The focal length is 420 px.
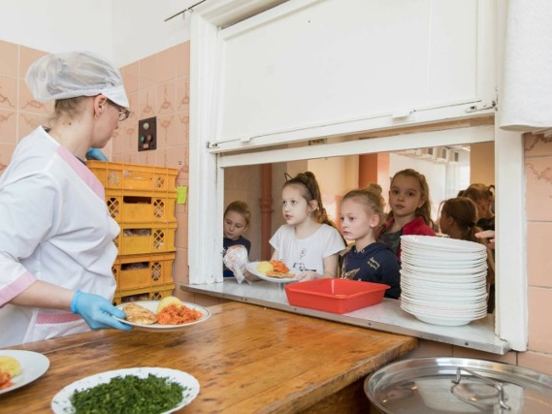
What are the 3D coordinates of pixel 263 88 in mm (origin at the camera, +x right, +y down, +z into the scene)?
(-57, -533, 1902)

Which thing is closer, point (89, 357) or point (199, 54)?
point (89, 357)

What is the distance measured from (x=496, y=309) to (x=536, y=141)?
0.50 metres

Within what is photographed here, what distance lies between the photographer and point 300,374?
1.03 metres

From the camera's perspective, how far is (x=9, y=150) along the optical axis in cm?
230

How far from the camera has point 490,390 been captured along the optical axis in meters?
1.05

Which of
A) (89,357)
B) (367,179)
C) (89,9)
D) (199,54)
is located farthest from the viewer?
(367,179)

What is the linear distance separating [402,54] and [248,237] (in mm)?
1918

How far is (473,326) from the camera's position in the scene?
136 centimetres

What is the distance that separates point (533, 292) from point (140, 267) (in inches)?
66.6

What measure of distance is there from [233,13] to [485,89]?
1.25 meters

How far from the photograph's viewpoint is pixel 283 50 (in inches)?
71.8

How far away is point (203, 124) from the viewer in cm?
210

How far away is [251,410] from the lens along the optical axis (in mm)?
842

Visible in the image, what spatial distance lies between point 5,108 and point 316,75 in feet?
5.73

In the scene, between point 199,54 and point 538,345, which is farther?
point 199,54

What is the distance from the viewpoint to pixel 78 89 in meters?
1.45

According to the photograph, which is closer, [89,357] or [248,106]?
[89,357]

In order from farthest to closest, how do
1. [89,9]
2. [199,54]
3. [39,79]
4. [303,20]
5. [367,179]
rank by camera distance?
[367,179]
[89,9]
[199,54]
[303,20]
[39,79]

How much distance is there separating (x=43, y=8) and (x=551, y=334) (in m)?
2.88

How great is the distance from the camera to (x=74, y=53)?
150 cm

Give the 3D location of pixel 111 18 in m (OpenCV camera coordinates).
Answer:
(-1.08, -1.23, 2.73)

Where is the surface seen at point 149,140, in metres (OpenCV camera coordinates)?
(-0.73, -0.39, 2.43)
